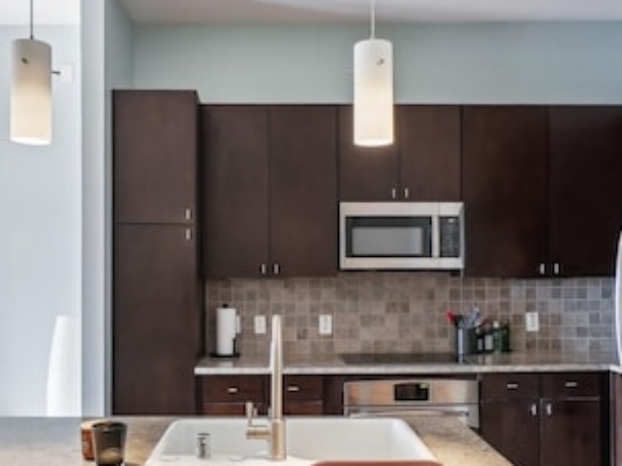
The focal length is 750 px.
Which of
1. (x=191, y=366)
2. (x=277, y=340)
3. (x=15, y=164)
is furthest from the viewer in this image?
(x=15, y=164)

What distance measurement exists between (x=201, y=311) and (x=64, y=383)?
2.81ft

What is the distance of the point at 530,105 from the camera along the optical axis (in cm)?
451

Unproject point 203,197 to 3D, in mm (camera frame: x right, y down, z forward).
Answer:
(-608, -198, 4241)

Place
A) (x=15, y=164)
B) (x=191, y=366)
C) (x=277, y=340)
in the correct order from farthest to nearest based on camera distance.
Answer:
(x=15, y=164)
(x=191, y=366)
(x=277, y=340)

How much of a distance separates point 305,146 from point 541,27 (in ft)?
5.45

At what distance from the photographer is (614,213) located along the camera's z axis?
442cm

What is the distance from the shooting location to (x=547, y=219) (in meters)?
4.41

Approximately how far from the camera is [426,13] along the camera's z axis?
449 centimetres

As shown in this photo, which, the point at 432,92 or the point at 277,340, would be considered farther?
the point at 432,92

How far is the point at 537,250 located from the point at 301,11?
1927 mm

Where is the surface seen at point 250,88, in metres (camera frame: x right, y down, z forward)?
(-0.37, -0.87, 4.61)

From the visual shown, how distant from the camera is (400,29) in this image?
4.68m

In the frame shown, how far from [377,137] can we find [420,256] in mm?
2262

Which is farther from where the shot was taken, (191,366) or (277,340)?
(191,366)

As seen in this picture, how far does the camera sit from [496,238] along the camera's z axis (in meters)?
4.39

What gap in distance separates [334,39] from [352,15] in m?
0.22

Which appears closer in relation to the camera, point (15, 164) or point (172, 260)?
point (172, 260)

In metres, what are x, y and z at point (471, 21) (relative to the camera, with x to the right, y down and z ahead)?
(0.96, -1.27, 4.68)

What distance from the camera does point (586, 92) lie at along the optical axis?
4719mm

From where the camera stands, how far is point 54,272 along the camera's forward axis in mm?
4561

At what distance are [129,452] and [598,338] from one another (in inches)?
136

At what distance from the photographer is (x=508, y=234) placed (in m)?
4.40
